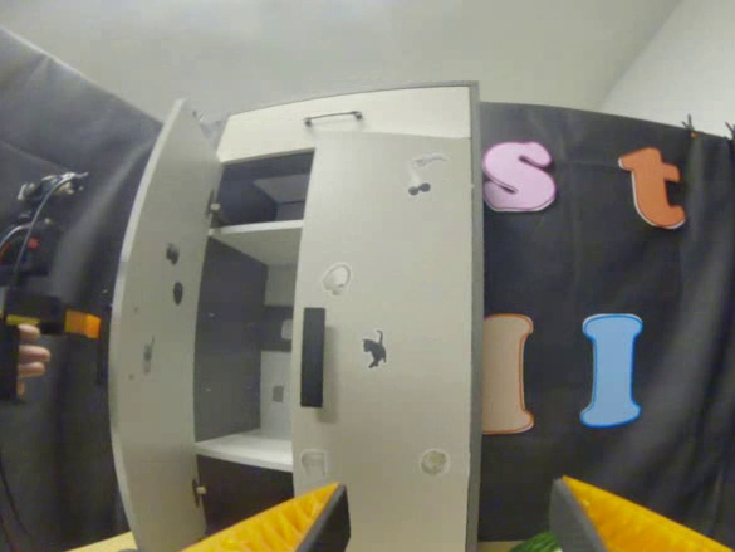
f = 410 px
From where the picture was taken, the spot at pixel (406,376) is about 21.3 in away.
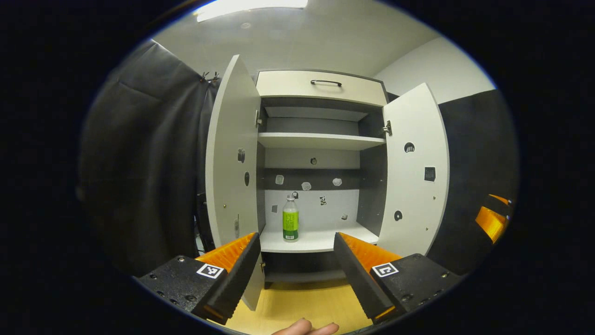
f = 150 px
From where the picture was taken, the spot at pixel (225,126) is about 8.7 in away.
